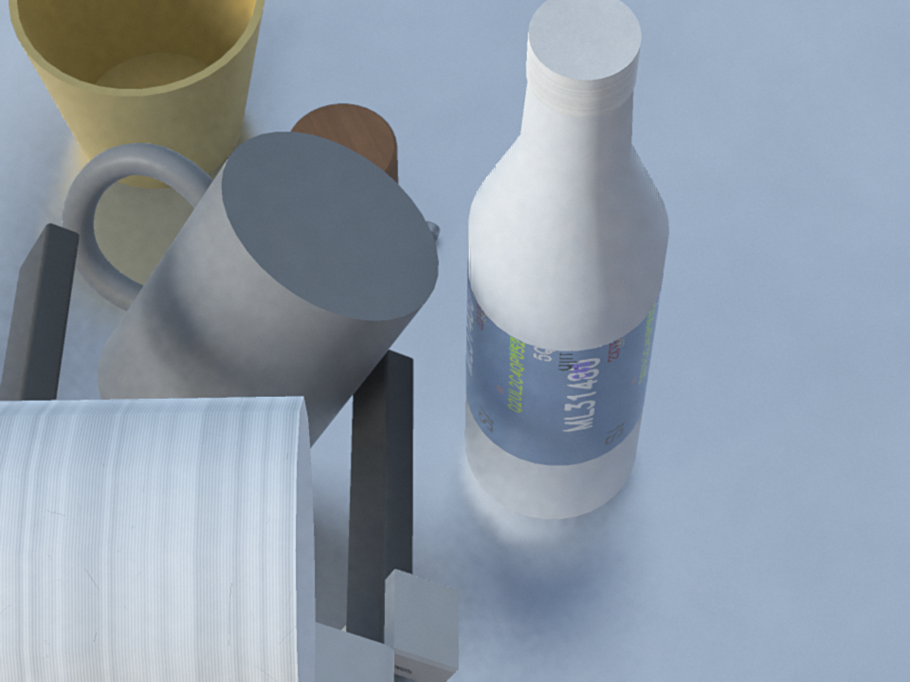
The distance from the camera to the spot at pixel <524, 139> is 67 centimeters.
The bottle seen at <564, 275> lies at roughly 69 centimeters from the camera.
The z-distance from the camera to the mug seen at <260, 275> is 69 centimeters.
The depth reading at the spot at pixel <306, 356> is 70 centimeters.
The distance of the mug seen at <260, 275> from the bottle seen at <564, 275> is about 9 centimeters.
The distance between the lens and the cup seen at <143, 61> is 91 centimeters.
